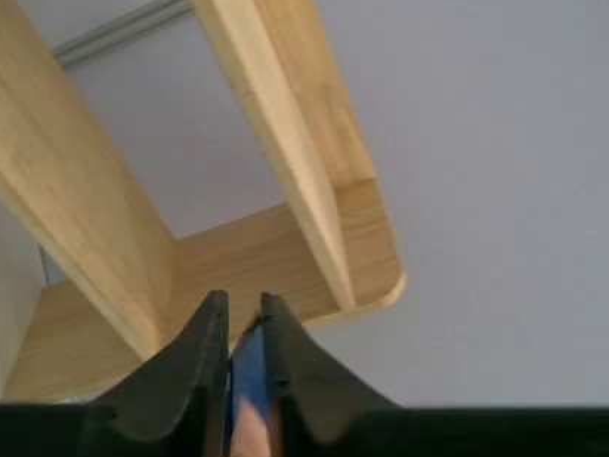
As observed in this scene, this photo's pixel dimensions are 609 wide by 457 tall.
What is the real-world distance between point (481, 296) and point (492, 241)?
0.069 m

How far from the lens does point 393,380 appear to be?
0.728m

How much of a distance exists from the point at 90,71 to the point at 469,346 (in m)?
0.694

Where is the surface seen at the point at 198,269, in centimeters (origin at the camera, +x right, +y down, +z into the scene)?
(-12.6, 4.9, 67.8)

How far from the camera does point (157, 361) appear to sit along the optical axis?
9.6 centimetres

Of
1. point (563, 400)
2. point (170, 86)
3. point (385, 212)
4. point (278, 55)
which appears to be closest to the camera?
point (278, 55)

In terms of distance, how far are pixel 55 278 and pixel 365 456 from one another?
83.9cm

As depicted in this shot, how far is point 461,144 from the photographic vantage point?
75.5 cm

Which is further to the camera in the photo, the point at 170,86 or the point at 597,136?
the point at 170,86

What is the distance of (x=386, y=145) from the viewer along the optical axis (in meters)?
0.776

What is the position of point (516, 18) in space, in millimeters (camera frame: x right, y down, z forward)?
(272, -271, 767)

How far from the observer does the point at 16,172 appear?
45.5 centimetres

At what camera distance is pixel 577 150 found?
2.378ft

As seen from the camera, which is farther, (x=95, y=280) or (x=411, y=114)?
(x=411, y=114)

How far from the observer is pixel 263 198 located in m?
0.809

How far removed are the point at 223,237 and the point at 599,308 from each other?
0.448 meters

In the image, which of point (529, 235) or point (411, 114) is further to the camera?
point (411, 114)

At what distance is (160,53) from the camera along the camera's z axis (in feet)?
2.870

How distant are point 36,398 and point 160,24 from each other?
0.570 metres

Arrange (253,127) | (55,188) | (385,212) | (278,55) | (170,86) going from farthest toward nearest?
(170,86) > (385,212) > (278,55) > (55,188) > (253,127)

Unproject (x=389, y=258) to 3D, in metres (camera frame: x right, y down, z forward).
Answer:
(0.084, 0.030, 0.590)

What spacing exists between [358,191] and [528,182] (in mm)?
217

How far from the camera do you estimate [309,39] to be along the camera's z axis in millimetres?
579
